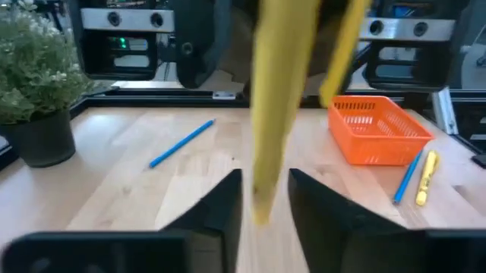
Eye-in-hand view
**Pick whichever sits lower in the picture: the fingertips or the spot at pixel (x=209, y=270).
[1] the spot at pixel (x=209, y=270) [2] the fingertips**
1

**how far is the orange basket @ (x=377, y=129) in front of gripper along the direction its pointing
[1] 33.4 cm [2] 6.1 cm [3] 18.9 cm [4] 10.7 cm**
1

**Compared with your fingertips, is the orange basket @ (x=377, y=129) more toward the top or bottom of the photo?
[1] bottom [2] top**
2

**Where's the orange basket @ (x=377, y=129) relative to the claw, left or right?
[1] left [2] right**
2

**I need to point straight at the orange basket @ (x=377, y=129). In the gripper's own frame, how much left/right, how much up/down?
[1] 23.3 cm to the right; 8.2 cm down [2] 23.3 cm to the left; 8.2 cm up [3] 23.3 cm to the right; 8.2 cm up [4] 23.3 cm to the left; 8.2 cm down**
1

